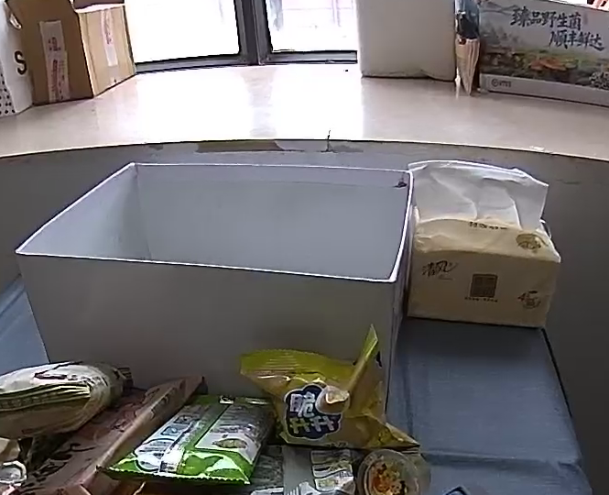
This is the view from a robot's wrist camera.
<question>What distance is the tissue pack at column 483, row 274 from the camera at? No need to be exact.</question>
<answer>The tissue pack at column 483, row 274 lies at roughly 48 centimeters from the camera.</answer>
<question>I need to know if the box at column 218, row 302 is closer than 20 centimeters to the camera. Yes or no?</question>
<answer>no</answer>
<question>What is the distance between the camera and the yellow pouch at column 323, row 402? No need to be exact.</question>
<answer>The camera sees the yellow pouch at column 323, row 402 at a depth of 32 centimeters.</answer>
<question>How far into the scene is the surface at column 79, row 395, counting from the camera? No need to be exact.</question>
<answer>Relative to the camera, the surface at column 79, row 395 sits at a depth of 25 centimeters.</answer>
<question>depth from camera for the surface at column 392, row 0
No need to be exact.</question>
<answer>The camera's distance to the surface at column 392, row 0 comes out to 85 centimeters.</answer>
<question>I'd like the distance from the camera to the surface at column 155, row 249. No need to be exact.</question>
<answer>The scene depth at the surface at column 155, row 249 is 61 centimeters.</answer>
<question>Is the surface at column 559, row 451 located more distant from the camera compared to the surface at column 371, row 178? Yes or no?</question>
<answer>no</answer>
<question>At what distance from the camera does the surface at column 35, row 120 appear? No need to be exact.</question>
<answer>The surface at column 35, row 120 sits 80 centimeters from the camera.</answer>
